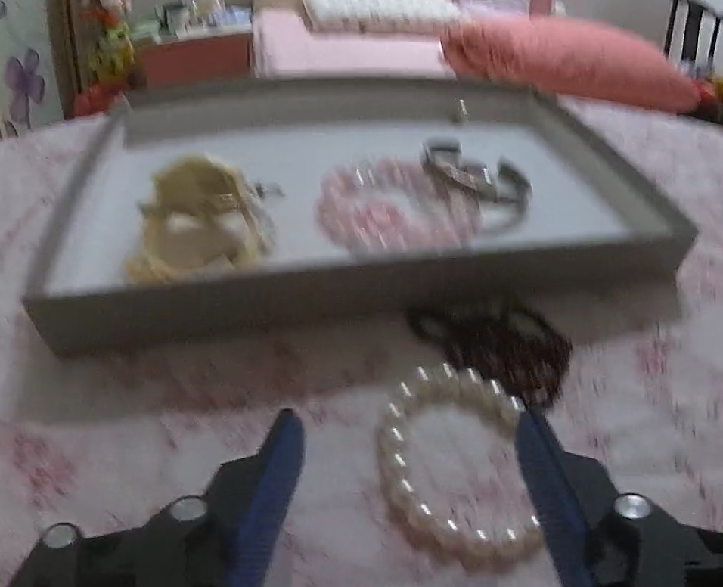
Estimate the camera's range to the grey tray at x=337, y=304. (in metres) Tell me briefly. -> I'd say 0.182 meters.
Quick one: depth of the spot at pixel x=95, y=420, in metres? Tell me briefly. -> Estimated at 0.150 meters.
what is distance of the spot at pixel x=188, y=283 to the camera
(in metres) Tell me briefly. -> Around 0.156 meters.
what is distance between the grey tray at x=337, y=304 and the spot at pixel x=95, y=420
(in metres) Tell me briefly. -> Around 0.106 meters.
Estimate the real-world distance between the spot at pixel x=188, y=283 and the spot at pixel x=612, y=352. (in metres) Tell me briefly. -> About 0.179 meters.
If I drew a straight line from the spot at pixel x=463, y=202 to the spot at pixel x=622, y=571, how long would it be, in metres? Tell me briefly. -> Just about 0.213 meters.
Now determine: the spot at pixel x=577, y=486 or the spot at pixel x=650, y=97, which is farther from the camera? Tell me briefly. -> The spot at pixel x=650, y=97 is further away.
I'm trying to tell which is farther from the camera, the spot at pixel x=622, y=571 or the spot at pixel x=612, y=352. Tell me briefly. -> That would be the spot at pixel x=612, y=352.
